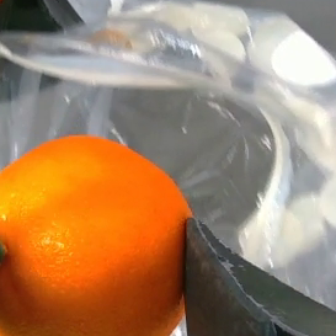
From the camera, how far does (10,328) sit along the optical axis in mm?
123

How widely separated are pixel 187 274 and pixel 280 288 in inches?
1.47

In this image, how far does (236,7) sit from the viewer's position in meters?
0.303

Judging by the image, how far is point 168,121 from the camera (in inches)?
11.75

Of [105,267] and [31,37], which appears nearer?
[105,267]

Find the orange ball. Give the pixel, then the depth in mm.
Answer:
(74,288), 120 mm

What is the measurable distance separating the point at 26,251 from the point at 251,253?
0.537 feet

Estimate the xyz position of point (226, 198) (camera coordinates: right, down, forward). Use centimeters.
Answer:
(3.2, 1.8, 28.7)

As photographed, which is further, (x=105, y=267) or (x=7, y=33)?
(x=7, y=33)

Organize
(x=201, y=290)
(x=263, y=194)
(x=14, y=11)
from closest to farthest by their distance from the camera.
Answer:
1. (x=201, y=290)
2. (x=14, y=11)
3. (x=263, y=194)

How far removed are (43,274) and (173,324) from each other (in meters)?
0.041

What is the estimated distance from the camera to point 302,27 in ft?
0.966

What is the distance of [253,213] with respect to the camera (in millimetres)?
280

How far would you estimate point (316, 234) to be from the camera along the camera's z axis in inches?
10.33

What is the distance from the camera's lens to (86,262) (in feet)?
0.399

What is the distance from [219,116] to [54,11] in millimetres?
120

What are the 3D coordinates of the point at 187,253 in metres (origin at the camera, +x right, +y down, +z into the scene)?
(0.005, 0.022, 0.130)

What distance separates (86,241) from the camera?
4.84 inches
